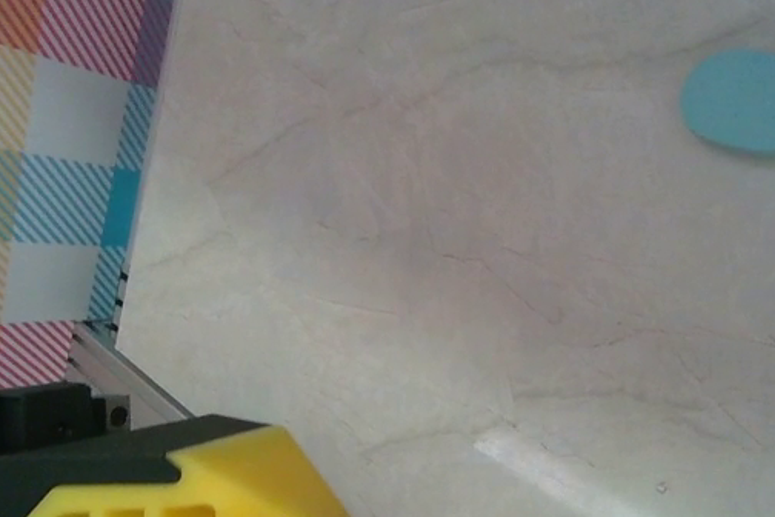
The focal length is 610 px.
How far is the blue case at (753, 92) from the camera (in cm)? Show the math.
True size ≈ 4.4 cm
Edge pixels: (744, 152), (761, 50)
Size in the image = √((761 − 744)² + (152 − 50)²) = 103 px
Distance from the camera = focal length × true size / size in the image = 610 × 4.4 / 103 = 26.1 cm
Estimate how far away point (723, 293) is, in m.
0.30
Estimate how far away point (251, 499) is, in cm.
11.3
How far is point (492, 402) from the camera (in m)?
0.37
